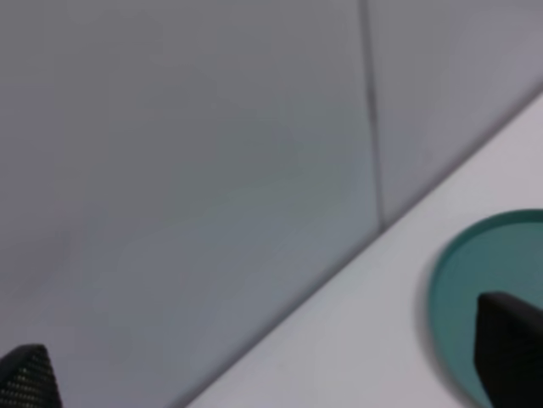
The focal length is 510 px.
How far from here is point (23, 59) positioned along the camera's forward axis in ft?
0.765

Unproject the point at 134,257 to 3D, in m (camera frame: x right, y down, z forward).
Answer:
(-0.095, 0.034, 0.344)

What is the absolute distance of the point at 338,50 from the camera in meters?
0.370

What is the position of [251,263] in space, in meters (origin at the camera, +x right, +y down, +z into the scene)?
(-0.021, 0.049, 0.441)

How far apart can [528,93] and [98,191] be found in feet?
1.795

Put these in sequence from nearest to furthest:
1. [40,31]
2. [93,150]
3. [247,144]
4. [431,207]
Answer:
1. [40,31]
2. [93,150]
3. [247,144]
4. [431,207]

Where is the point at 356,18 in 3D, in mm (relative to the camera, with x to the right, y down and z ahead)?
(57, -133, 365)

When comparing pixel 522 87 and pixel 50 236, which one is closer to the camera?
pixel 50 236

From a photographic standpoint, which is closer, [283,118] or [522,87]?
[283,118]

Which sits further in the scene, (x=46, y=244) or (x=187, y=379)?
(x=187, y=379)

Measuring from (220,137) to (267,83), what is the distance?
0.047m

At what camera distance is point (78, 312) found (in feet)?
1.102

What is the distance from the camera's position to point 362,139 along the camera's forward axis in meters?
0.450

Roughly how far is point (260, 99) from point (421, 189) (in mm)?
291

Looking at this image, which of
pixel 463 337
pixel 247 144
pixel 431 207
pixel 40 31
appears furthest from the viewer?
pixel 431 207

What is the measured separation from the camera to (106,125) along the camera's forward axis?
0.277 metres

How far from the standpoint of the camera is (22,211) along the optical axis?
27.2cm

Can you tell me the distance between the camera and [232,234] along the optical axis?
399 millimetres

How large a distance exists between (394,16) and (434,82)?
11.0cm

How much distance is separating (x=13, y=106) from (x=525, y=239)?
1.503ft

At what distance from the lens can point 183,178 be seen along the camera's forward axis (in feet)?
1.100

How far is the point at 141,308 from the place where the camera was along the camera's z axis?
376 millimetres

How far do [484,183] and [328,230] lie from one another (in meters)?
0.195
